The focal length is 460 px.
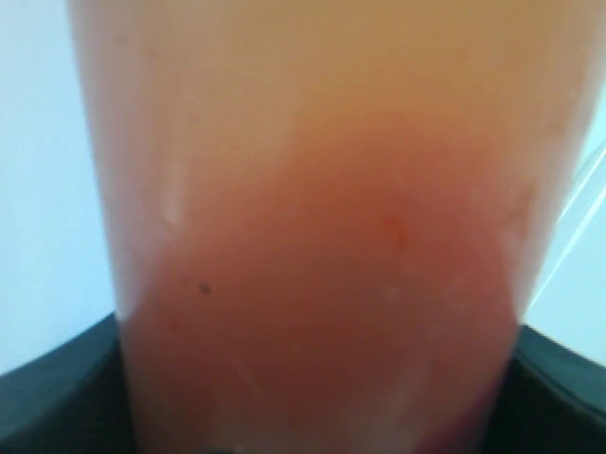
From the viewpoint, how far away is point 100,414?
0.255 feet

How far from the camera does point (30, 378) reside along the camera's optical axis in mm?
73

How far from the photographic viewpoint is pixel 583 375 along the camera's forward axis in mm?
76

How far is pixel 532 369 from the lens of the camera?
0.256 ft

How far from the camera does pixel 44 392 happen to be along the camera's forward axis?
6.9 cm

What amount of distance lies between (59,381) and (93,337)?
0.015 metres

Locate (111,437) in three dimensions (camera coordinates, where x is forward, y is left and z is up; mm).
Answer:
(82, 33, -40)

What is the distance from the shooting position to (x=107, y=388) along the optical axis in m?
0.079

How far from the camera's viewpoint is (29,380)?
72mm

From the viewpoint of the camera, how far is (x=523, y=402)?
0.261 feet

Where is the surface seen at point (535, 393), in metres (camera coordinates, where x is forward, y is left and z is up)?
(0.076, -0.038, -0.031)

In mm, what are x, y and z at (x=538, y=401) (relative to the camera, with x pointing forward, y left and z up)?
(76, -38, -32)

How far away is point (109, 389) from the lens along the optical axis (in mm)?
80
